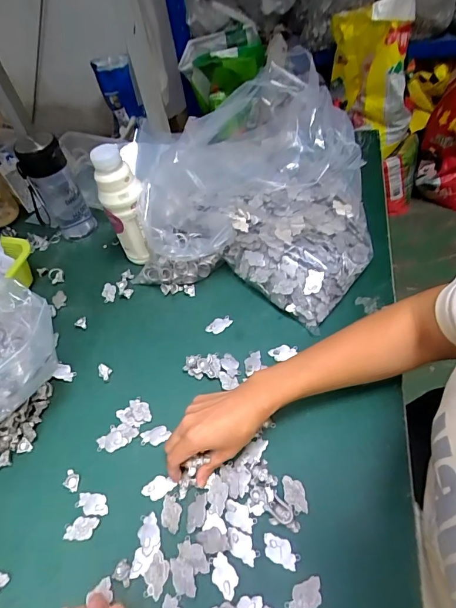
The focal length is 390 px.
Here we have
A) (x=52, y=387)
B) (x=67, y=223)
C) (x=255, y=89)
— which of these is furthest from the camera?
(x=67, y=223)

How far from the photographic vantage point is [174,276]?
24.75 inches

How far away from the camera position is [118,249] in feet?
2.356

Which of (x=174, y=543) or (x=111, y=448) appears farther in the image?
(x=111, y=448)

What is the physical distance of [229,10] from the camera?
168.2 centimetres

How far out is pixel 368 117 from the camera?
1534 millimetres

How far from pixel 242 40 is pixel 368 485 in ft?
5.859

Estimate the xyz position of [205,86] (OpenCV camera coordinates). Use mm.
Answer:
(-96, -926, 1680)

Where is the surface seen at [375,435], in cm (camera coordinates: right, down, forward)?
(16.5, 14.7, 44.2)

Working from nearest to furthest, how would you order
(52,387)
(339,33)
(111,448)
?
1. (111,448)
2. (52,387)
3. (339,33)

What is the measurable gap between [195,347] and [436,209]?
1.602 meters

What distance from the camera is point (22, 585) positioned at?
0.399 meters

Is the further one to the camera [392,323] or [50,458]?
[50,458]

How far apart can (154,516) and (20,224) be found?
0.645 meters

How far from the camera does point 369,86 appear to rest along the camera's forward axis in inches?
57.90

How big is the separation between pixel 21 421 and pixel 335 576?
400 mm

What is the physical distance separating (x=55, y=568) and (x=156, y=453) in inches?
5.75

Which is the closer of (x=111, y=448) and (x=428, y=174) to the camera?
(x=111, y=448)

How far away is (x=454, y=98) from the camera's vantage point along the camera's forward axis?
148.1cm

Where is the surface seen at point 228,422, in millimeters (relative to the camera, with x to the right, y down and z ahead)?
(1, 121, 404)

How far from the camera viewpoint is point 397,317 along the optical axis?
42.6cm

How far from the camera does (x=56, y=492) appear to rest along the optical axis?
1.484 ft

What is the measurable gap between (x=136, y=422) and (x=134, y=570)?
15.6 centimetres
